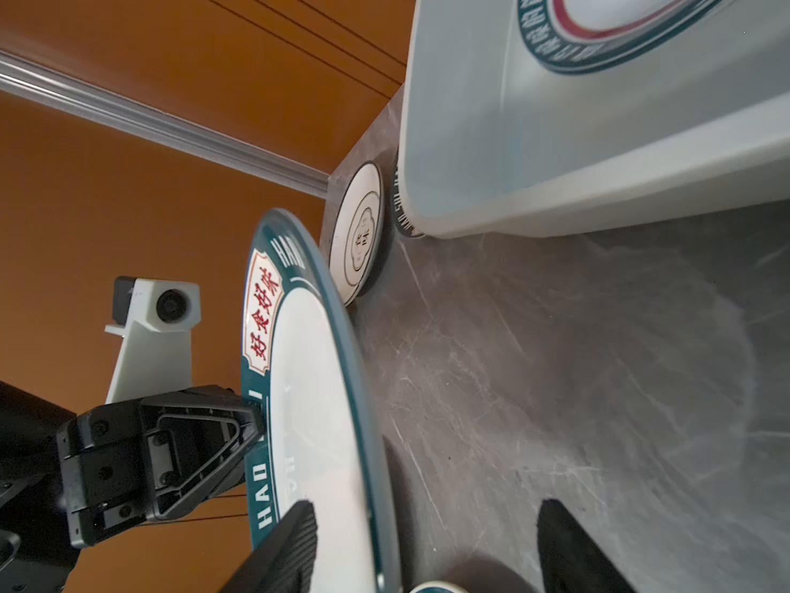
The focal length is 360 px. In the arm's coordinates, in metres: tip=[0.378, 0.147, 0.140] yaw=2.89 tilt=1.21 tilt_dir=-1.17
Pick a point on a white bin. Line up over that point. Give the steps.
White bin: at (785, 99)
Where the gripper would land: (667, 493)
Gap right in the image: about 0.084 m
Gap up in the image: about 0.074 m
Image right, in the arm's axes = (cos(yaw), sin(yaw)) = (cos(2.89), sin(2.89)) = (-0.969, 0.249)
Image up, in the arm's axes = (-sin(yaw), cos(yaw)) = (-0.249, -0.969)
Move = gap right * image right + gap up * image up = 0.084 * (-0.969, 0.249) + 0.074 * (-0.249, -0.969) = (-0.100, -0.051) m
Target = tip + move = (0.378, 0.147) + (-0.100, -0.051) = (0.278, 0.096) m
Length of the move = sqrt((-0.100)^2 + (-0.051)^2) = 0.112 m
Lined up already (within 0.02 m)? 0.112 >= 0.02, so no
